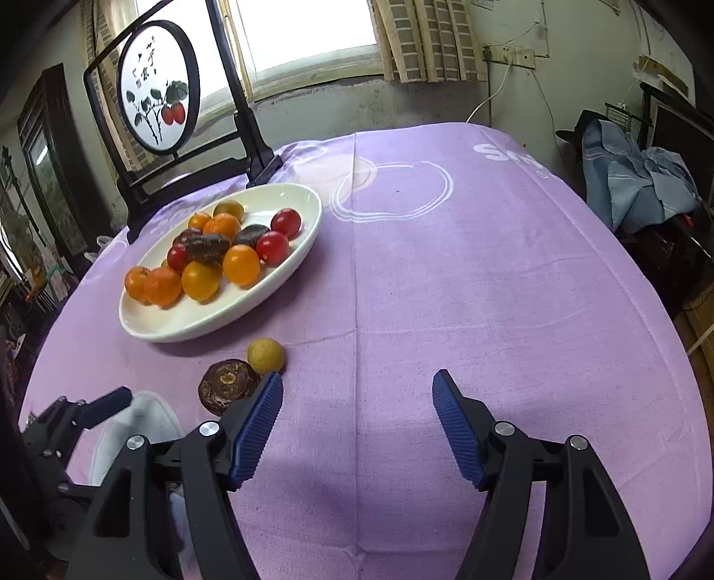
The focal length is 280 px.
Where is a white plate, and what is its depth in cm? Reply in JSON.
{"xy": [177, 321], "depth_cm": 22.3}
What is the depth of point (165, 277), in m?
0.225
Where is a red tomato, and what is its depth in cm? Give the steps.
Location: (271, 246)
Endpoints: (261, 258), (284, 235)
Span in pixels = √((284 - 261)² + (258 - 235)²) = 33 px
Physical span ≈ 2.9 cm
Distance from the camera = focal length · physical span / span in pixels = 280 · 2.9 / 33 = 24.6 cm
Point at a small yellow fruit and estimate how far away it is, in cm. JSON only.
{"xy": [266, 353], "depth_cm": 16.7}
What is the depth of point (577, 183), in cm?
85.8
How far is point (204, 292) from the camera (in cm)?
21.9
